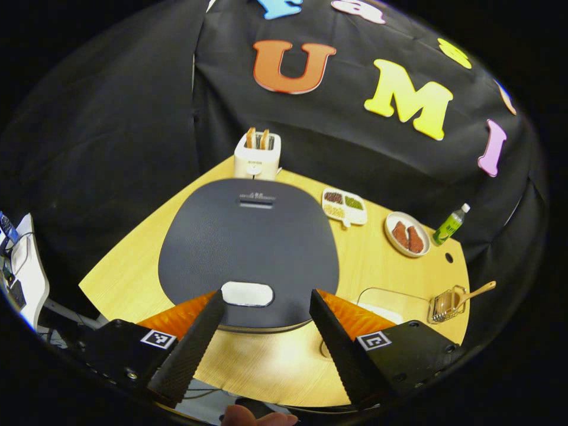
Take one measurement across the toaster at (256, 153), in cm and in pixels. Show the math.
Physical span ≈ 11.5 cm
Edges: (234, 152), (280, 156)
Apparent span = √((280 − 234)² + (156 − 152)²) = 46 px
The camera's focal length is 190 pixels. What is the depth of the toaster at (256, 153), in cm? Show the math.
Distance = focal length × physical span / apparent span = 190 × 11.5 / 46 = 47.5 cm
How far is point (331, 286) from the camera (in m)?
0.20
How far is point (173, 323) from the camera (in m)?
0.08
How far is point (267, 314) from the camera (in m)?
0.17
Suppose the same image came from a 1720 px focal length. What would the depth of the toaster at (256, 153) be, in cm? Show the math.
Distance = focal length × physical span / apparent span = 1720 × 11.5 / 46 = 430.0 cm
